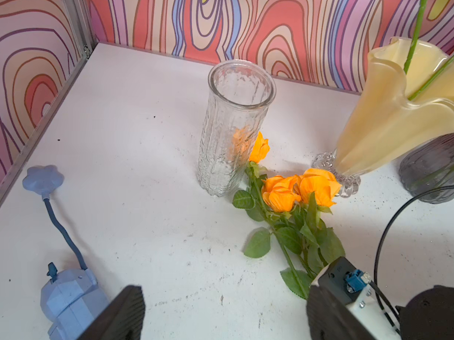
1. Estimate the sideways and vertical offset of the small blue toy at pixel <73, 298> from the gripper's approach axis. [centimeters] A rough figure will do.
16 cm to the left, 15 cm down
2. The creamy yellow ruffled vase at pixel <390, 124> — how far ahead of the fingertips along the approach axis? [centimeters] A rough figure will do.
approx. 23 cm
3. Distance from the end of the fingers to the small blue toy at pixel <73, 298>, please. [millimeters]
approx. 249 mm
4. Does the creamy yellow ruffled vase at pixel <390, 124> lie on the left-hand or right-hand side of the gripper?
right
